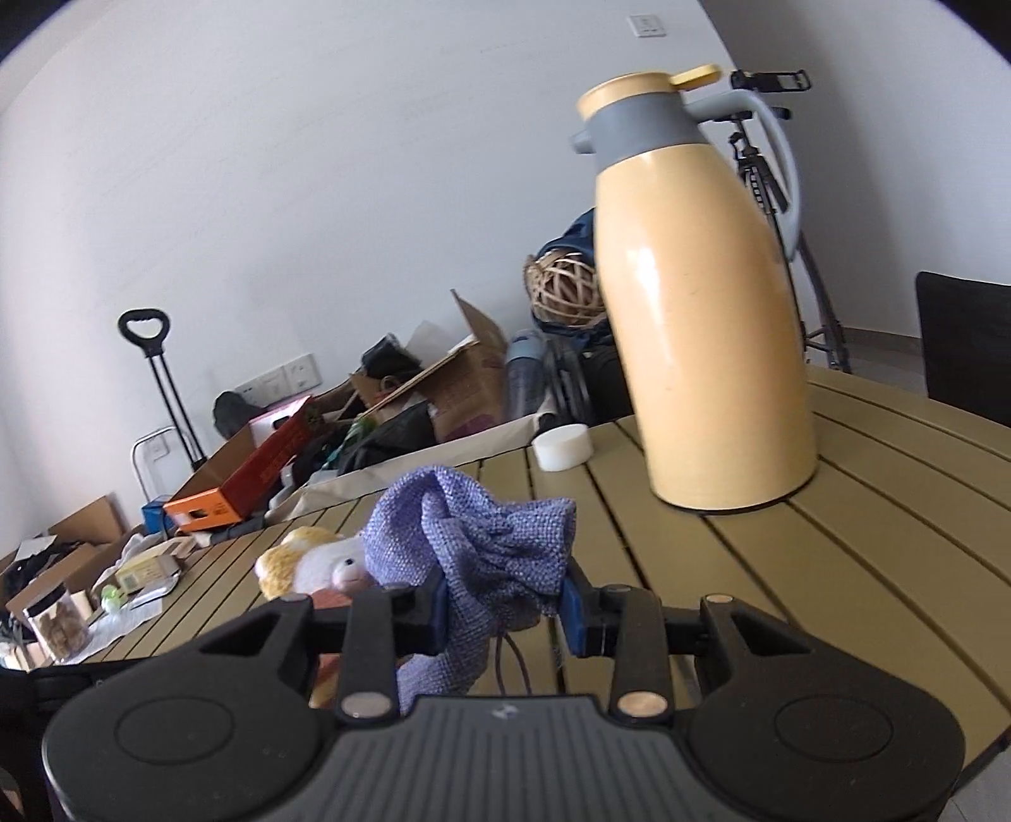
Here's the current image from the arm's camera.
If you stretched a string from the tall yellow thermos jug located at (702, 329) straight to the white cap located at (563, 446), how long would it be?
0.240m.
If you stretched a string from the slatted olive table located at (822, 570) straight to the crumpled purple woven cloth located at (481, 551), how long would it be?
0.207m.
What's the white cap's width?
0.065m.
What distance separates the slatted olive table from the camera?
0.216m.
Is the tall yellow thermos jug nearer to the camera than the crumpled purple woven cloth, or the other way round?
The crumpled purple woven cloth.
